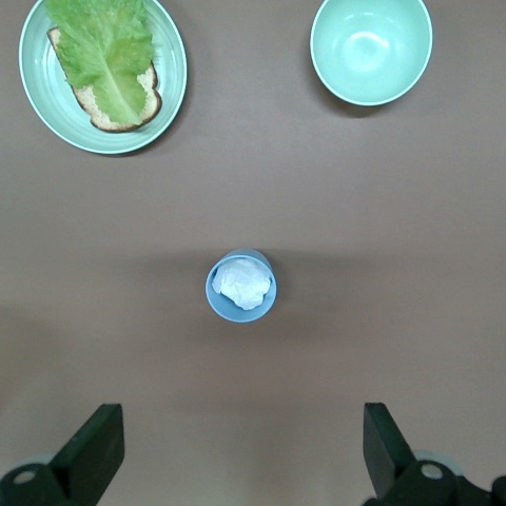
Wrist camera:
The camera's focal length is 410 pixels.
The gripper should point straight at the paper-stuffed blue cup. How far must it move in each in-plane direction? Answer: 0.024m to the left / 0.007m up
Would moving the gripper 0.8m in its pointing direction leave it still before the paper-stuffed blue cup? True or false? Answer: False
